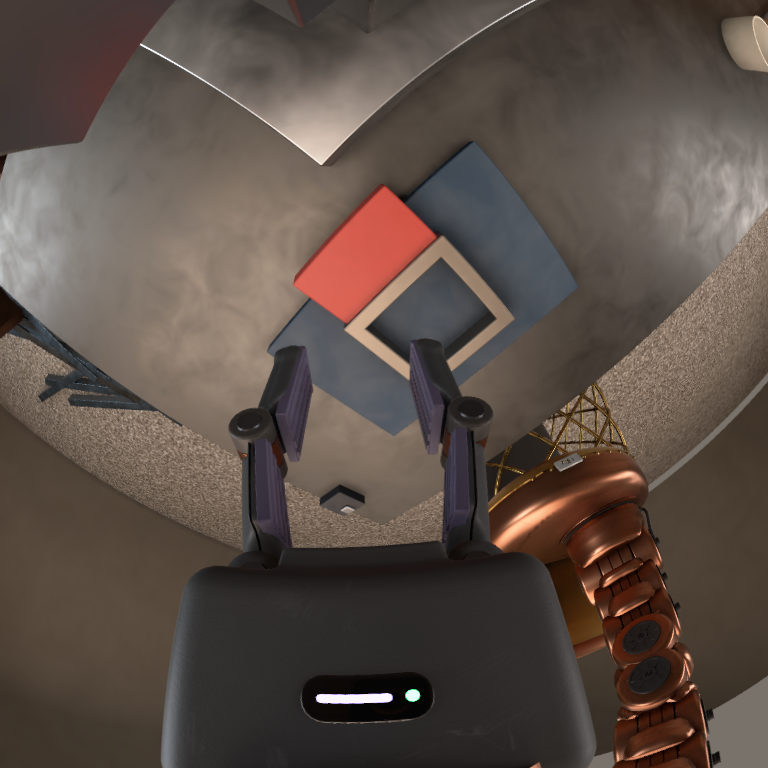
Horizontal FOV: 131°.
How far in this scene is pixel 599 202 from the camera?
28.0 cm

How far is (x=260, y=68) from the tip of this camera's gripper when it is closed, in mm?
213

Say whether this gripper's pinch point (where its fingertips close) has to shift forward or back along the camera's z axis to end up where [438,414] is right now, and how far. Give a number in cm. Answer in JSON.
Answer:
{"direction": "back", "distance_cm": 2.8}

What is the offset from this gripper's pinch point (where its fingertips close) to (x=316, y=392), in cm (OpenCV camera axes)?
(-7.3, 1.0, 27.2)

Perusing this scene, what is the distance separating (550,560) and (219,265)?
0.77 metres

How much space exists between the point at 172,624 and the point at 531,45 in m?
2.88

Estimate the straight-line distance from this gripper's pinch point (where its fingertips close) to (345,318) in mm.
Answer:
193

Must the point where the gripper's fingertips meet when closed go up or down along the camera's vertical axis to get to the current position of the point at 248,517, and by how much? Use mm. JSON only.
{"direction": "down", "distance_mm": 35}

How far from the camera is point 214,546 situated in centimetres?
224.4

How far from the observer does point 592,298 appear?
0.35m

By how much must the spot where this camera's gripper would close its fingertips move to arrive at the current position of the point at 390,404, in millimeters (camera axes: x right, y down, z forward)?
(18, 25, 272)

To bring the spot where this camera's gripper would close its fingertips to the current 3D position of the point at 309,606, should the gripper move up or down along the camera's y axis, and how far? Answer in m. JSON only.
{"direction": "down", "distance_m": 0.036}

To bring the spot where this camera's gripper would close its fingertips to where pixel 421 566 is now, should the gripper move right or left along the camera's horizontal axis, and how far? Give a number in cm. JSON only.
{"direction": "right", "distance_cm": 1.6}

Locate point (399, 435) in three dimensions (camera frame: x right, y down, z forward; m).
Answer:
(0.022, 0.072, 0.464)

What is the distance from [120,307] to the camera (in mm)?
309

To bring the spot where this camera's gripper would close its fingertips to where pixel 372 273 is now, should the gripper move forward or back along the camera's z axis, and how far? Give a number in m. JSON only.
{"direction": "forward", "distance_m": 0.155}

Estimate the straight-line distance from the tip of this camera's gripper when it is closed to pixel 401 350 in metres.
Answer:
0.23

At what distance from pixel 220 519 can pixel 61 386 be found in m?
1.42

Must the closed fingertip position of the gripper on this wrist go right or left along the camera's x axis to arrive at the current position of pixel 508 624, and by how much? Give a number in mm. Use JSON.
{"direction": "right", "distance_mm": 29}

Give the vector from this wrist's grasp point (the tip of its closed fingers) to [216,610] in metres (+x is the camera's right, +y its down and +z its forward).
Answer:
(-0.018, 0.038, -0.093)
